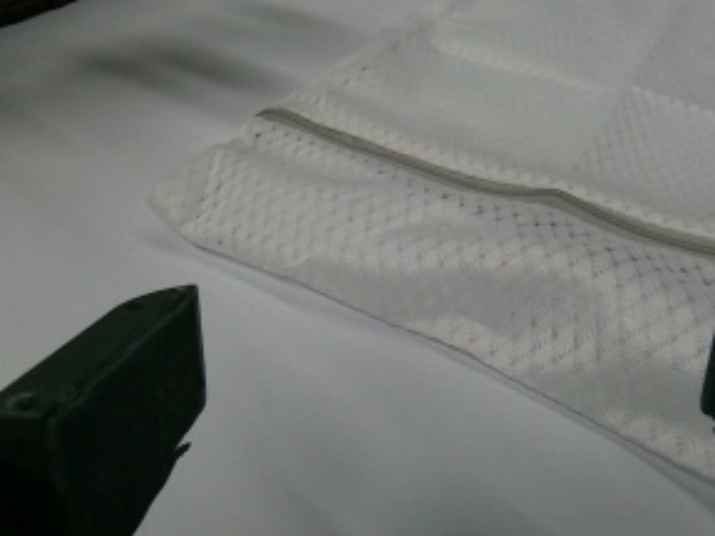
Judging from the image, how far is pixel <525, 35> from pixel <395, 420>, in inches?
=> 9.5 inches
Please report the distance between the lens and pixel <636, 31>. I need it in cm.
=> Estimated at 29.0 centimeters.
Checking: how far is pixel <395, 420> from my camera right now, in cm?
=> 14.5 centimeters.
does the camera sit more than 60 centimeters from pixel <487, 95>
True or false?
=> False.
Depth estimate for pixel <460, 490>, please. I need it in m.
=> It's 0.130 meters away.
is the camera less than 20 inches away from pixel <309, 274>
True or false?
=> True.
